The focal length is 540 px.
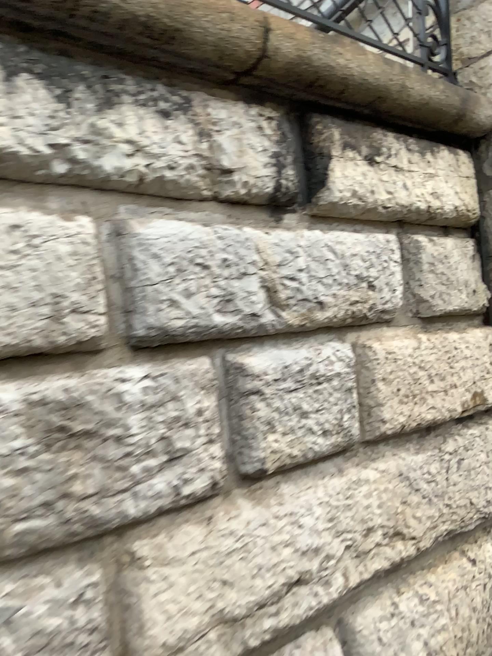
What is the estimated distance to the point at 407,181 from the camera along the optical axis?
7.54ft

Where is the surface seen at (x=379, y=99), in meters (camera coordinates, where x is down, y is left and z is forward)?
(-0.87, -0.53, 2.14)

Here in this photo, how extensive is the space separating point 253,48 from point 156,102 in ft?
1.22

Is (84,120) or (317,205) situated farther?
(317,205)

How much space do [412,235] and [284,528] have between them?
54.4 inches

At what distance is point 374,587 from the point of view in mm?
1953

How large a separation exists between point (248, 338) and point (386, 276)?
712mm

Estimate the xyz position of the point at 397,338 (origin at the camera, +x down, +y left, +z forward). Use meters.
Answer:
(0.07, -0.61, 2.17)

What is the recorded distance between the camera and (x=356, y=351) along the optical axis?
2025 millimetres

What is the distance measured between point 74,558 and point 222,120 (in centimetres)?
133

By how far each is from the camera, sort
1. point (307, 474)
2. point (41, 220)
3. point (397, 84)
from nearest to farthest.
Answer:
point (41, 220)
point (307, 474)
point (397, 84)

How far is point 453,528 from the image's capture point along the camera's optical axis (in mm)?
2266

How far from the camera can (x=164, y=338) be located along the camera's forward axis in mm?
1556

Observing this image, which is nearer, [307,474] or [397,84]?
[307,474]

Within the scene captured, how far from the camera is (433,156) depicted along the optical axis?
2.44m

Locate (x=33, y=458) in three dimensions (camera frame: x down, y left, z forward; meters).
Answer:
(0.31, 0.48, 1.23)

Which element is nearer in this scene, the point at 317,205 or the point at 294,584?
the point at 294,584

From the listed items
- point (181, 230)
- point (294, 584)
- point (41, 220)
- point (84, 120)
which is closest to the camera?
point (41, 220)

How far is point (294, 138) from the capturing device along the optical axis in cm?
192

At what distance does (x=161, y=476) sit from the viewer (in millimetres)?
1447

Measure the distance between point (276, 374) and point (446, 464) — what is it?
3.32ft

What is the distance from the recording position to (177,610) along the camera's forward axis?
143 cm

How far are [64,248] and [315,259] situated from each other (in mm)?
894
